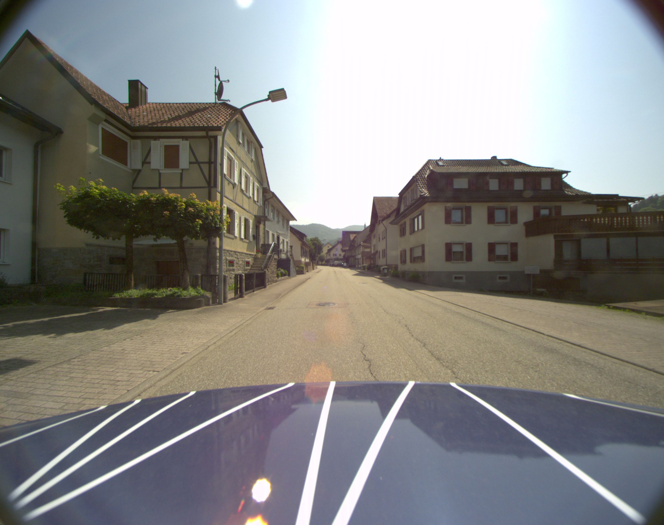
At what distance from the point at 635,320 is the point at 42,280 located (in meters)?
22.6

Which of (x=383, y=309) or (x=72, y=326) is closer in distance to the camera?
(x=72, y=326)

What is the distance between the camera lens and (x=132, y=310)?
7.17 meters

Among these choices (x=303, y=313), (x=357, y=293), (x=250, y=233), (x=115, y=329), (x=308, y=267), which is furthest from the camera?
(x=308, y=267)

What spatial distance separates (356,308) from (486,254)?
15.5 meters

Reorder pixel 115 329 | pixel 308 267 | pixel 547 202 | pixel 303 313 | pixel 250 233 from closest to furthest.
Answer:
pixel 115 329
pixel 303 313
pixel 250 233
pixel 547 202
pixel 308 267

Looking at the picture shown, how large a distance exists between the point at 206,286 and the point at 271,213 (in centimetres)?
1124

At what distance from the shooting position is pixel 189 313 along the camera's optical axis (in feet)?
23.6

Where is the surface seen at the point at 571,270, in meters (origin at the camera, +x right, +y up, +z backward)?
(15.83, -0.32, -15.50)

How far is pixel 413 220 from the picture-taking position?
74.3 ft

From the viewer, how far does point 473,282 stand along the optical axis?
18661 millimetres

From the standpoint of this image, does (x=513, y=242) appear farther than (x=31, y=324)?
Yes

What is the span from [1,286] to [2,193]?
3.45 metres

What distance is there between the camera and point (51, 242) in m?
8.95

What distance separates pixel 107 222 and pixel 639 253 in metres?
28.6

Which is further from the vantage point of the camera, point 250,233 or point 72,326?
point 250,233

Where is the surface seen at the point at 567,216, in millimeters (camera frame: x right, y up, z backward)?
(16233, 3353, -16145)

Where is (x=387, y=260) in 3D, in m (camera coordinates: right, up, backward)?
(7.77, 0.63, -33.63)

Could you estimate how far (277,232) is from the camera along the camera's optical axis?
22.5 metres

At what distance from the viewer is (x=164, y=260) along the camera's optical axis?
10711 mm

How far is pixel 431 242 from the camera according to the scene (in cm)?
1877

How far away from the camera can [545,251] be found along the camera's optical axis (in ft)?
56.3

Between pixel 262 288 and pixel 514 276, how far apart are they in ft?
63.2
